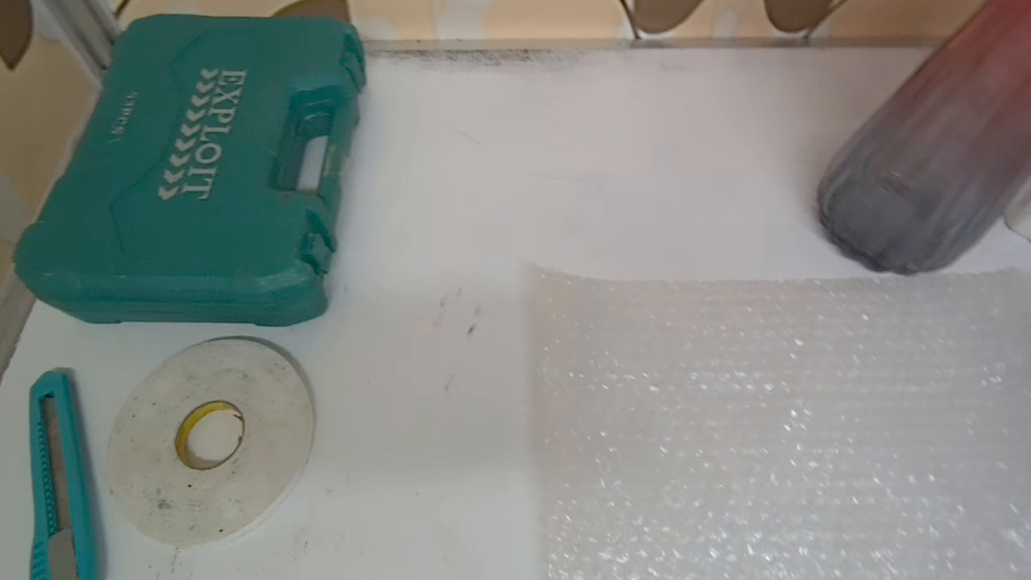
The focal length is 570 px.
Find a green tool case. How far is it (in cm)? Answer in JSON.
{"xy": [180, 226], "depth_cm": 36.6}
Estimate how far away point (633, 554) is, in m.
0.319
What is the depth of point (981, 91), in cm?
30.6
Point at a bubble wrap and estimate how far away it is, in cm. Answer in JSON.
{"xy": [993, 469], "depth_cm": 33.5}
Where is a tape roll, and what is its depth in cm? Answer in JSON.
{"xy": [191, 498], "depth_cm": 33.3}
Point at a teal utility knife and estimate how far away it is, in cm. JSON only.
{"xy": [67, 536], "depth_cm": 32.0}
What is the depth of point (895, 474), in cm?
33.5
